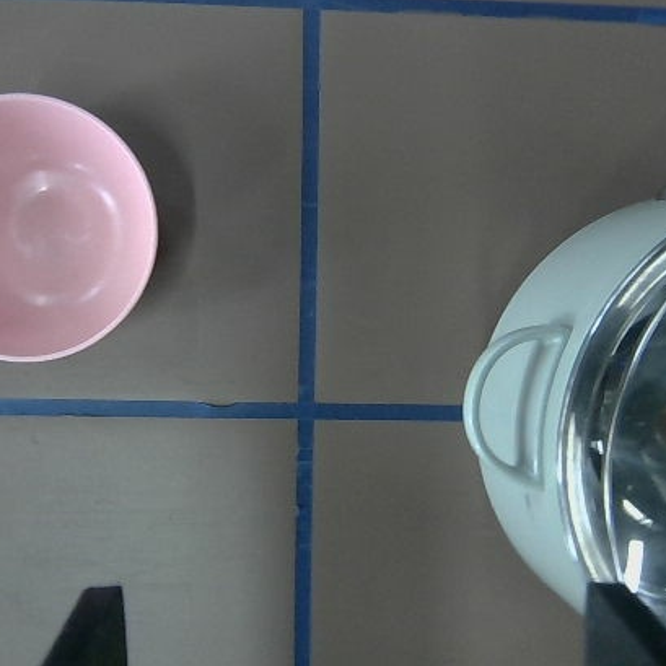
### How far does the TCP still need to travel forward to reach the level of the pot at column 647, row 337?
0.159 meters

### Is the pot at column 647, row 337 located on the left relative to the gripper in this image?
no

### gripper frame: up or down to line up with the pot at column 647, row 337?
up

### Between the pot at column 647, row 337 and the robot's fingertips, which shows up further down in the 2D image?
the robot's fingertips

